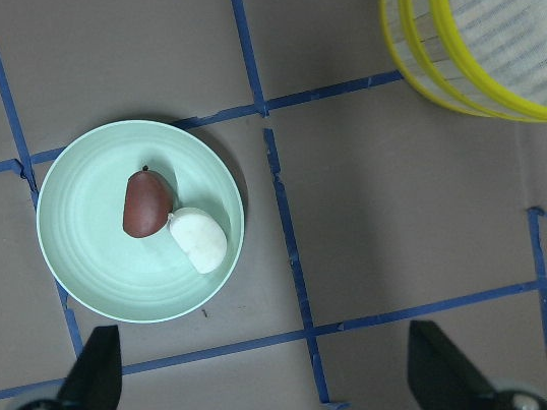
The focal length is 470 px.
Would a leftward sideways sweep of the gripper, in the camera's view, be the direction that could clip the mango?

yes

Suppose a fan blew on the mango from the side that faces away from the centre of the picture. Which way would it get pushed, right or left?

right

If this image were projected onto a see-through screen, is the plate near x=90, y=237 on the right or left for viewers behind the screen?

right

